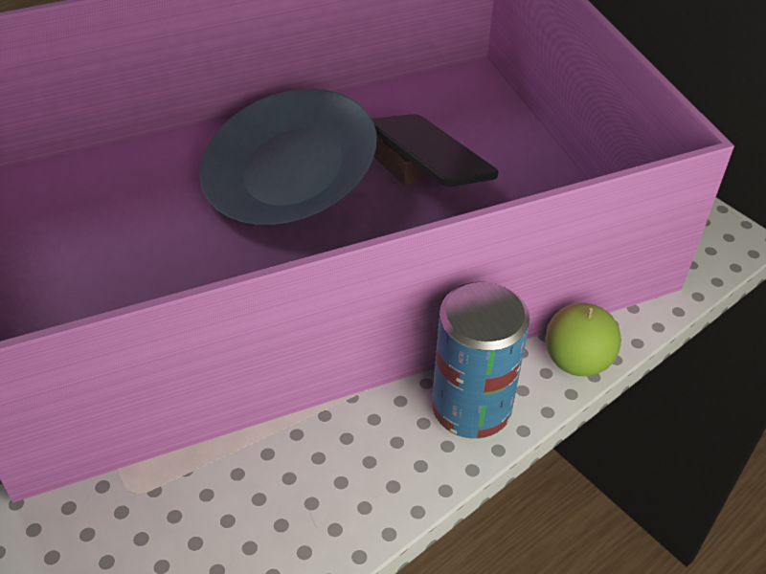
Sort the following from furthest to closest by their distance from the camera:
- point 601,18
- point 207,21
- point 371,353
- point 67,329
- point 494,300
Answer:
point 207,21 > point 601,18 > point 371,353 > point 494,300 > point 67,329

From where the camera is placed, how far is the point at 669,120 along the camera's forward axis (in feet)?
2.704

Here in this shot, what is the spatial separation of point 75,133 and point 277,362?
407mm

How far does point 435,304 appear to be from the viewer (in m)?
0.760

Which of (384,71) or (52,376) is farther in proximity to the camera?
(384,71)

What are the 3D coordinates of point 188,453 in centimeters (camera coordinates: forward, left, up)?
(76.3, 15.4, -13.2)

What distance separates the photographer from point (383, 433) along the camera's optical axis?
778 mm

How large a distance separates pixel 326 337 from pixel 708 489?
99.6cm

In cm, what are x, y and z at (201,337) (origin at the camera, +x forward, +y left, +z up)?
(68.2, 12.8, -3.6)

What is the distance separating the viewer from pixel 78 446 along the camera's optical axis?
714mm

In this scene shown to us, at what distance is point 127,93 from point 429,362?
0.429 meters

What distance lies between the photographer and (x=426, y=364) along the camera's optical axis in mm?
814

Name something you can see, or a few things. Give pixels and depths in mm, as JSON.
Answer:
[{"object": "can", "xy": [479, 359], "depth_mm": 696}]

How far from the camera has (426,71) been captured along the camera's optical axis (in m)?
1.109

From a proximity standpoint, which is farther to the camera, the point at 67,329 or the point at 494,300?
the point at 494,300

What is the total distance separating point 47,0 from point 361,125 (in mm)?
2237

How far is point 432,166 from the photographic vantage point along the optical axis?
0.909m

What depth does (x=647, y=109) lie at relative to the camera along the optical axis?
2.791ft
